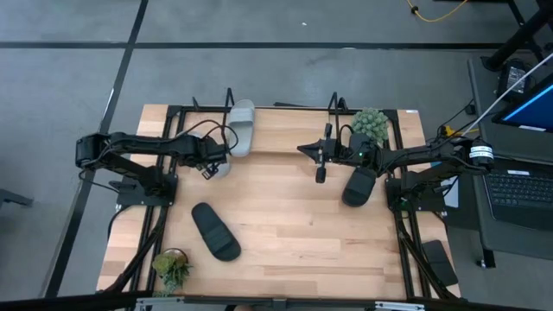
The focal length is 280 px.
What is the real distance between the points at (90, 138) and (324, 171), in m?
0.642
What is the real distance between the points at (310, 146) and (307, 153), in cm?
2.5
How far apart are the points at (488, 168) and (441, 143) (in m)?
0.124
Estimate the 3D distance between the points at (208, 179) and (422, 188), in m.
0.723
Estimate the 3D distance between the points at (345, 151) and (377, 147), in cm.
9.9
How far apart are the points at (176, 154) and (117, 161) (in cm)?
16.7
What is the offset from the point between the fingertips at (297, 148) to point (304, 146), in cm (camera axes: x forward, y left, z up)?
-1.0, -2.1, 0.5
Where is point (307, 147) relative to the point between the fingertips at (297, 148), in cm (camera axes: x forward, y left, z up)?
-1.2, -2.9, 0.2
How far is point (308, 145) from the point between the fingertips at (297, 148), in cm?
3.5
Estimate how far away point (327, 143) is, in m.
0.801
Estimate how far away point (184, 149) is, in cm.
78.3
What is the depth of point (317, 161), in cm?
85.7
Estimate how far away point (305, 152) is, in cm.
87.4
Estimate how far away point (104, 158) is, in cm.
68.8
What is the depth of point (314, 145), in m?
0.871
